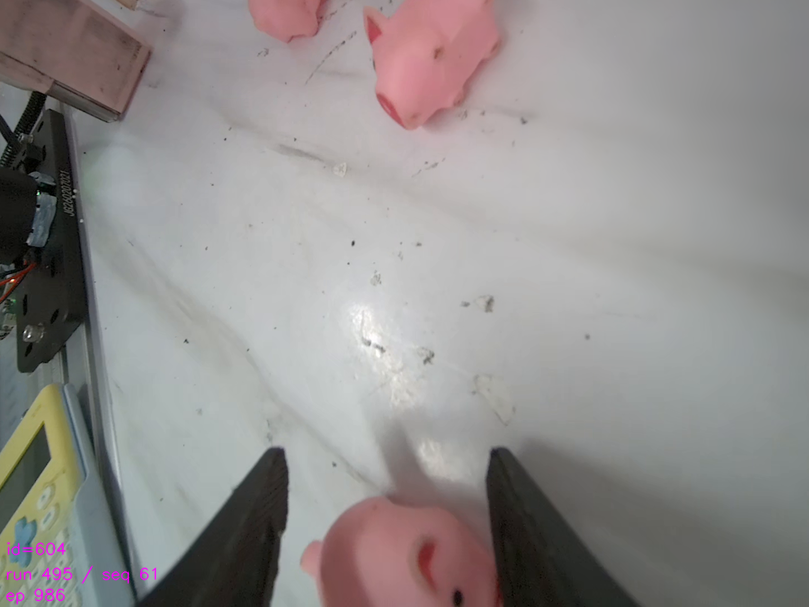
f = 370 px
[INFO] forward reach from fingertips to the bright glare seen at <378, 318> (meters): 0.043
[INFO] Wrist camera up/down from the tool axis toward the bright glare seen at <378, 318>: up
